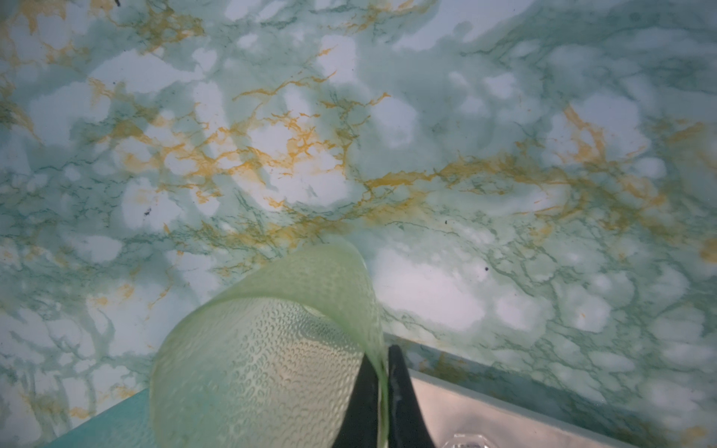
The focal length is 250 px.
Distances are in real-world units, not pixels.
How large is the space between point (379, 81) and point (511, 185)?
0.340 ft

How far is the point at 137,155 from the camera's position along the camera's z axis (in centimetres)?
20.6

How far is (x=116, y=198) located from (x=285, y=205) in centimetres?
15.9

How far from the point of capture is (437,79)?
157mm

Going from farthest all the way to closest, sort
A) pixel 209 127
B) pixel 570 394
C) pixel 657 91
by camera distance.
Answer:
pixel 209 127, pixel 570 394, pixel 657 91

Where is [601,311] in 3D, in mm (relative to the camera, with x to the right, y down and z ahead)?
(133, 53, 151)

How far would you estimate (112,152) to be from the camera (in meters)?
0.211

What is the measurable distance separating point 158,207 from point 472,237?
0.246 meters

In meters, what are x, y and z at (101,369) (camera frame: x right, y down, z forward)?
(-0.259, 0.134, 0.235)

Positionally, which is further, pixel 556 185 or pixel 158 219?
pixel 158 219

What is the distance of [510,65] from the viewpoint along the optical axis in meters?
0.149

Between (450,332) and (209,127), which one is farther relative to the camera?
(209,127)

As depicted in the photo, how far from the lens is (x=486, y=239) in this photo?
6.29 inches

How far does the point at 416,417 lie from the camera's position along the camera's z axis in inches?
2.47

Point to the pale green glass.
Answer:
[263,369]

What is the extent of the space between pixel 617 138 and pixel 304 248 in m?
0.203

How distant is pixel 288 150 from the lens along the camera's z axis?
0.592ft

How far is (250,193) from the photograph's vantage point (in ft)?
0.621
